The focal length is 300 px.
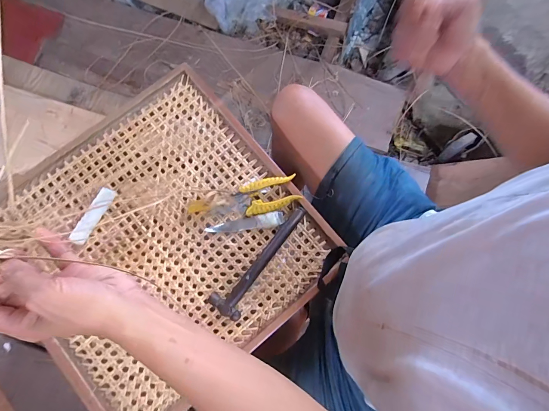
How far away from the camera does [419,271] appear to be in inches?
12.53

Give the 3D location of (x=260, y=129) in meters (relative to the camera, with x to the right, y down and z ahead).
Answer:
(-0.049, -0.259, 1.022)

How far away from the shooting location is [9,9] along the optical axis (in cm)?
110.7

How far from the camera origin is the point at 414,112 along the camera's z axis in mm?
1211

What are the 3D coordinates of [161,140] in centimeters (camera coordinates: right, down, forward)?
(-20.5, -11.7, 54.2)

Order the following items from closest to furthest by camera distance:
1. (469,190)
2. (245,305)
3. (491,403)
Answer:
(491,403)
(245,305)
(469,190)

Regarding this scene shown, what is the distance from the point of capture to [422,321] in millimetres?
290

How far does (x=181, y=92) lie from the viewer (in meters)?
0.56

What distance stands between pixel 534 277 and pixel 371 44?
1.39m

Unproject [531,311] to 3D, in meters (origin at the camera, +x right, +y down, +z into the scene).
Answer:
(0.174, 0.072, 0.202)

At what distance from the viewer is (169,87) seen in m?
0.56

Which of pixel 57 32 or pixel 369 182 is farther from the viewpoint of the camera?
pixel 57 32

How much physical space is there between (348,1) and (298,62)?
0.47 metres

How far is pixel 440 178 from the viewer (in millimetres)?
1019

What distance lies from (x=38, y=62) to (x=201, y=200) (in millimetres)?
1070

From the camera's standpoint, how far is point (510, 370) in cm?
19.5

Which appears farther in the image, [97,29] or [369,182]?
[97,29]

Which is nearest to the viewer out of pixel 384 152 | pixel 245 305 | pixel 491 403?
pixel 491 403

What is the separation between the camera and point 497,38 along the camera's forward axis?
3.220ft

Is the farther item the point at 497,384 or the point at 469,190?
the point at 469,190

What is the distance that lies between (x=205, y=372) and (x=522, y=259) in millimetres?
277

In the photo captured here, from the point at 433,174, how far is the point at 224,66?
83.9 centimetres

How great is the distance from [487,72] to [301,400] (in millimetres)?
433
